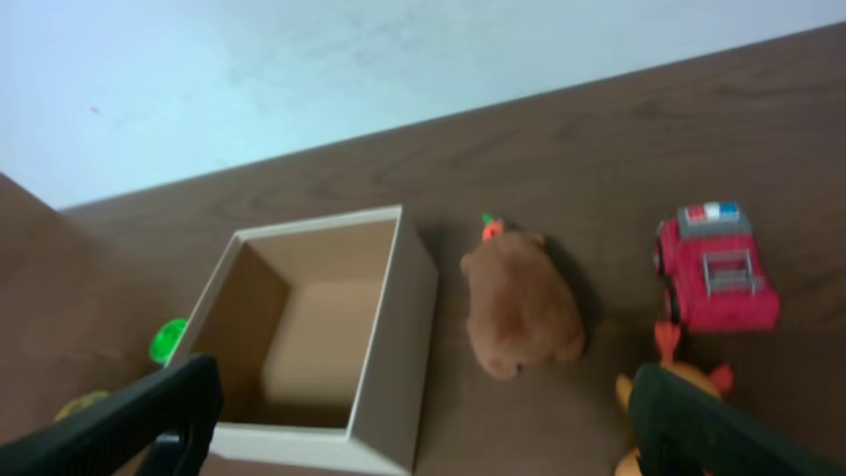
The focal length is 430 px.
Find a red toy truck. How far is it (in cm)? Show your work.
Pixel: (721, 298)
Endpoints: (698, 205), (729, 331)
Span in the image = √((729 − 698)² + (331 − 205)²) = 130 px
Physical span ≈ 8.6 cm
Distance = focal length × physical span ÷ span in the image = 430 × 8.6 ÷ 130 = 28.4 cm
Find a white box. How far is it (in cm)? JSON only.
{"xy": [331, 275], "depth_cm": 45.8}
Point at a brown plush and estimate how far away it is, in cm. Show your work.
Pixel: (524, 321)
Endpoints: (497, 236), (535, 362)
Span in the image = √((535 − 497)² + (362 − 236)²) = 132 px
Physical span ≈ 9.5 cm
Distance = focal length × physical span ÷ span in the image = 430 × 9.5 ÷ 132 = 30.9 cm
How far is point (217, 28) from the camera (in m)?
0.543
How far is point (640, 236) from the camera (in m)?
0.374
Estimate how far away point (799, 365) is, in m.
0.275
